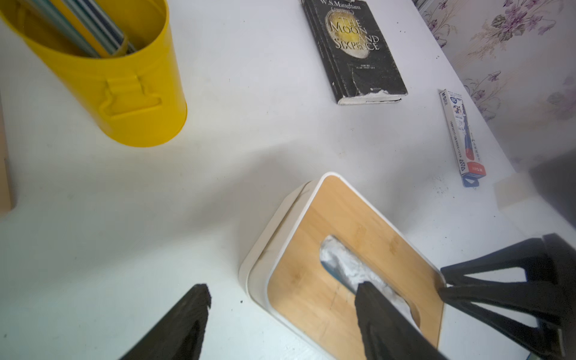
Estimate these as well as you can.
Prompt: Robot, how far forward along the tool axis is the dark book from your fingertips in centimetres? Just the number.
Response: 33.1

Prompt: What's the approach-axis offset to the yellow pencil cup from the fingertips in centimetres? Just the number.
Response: 9.7

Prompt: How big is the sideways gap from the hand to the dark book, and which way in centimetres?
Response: right 13.8

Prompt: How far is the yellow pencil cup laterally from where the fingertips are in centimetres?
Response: left 11.4

